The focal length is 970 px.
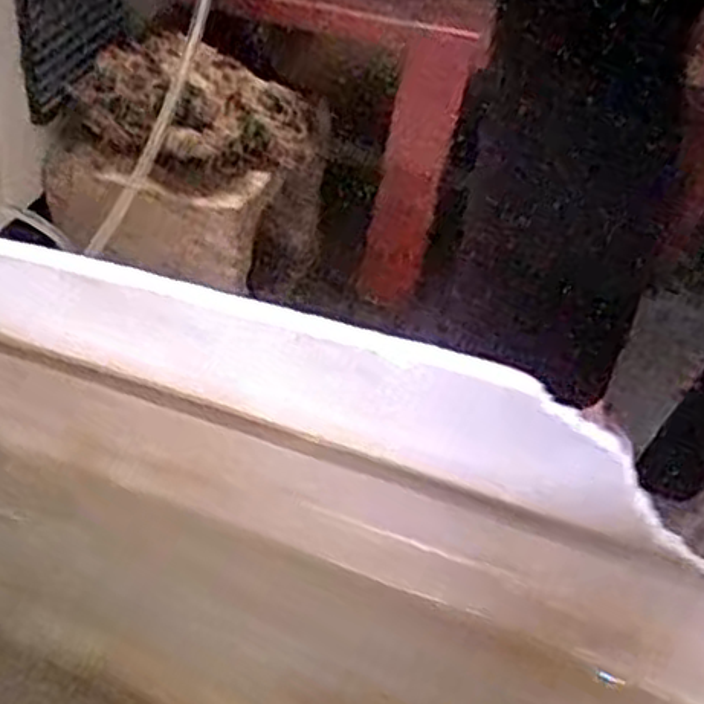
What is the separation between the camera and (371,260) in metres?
0.862

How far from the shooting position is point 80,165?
0.784 m

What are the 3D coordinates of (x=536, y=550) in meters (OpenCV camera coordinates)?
(0.094, 0.102, 0.506)

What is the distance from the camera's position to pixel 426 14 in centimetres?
91.9

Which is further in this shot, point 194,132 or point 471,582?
point 194,132

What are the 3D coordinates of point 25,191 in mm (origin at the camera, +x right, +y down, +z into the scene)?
(-273, -134, 788)

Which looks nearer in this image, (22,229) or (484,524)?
(484,524)

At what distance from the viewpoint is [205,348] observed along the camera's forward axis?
0.474m

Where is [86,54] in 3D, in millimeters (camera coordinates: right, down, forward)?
(-222, -248, 795)

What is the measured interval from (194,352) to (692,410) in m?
0.298

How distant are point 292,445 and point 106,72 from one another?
0.425 metres

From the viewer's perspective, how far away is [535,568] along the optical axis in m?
0.504

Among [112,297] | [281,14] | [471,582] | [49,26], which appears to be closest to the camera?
[112,297]

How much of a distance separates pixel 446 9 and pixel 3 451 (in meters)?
0.615

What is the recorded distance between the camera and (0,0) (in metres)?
0.682

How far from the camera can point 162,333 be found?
0.467 m

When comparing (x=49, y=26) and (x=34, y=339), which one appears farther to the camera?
(x=49, y=26)

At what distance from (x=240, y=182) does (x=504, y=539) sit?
398mm

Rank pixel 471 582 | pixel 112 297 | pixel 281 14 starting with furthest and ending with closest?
pixel 281 14
pixel 471 582
pixel 112 297

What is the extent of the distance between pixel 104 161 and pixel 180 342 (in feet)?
1.178

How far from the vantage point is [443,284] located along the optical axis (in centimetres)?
75.3

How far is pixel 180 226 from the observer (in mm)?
772

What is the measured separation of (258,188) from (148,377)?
30.8 cm
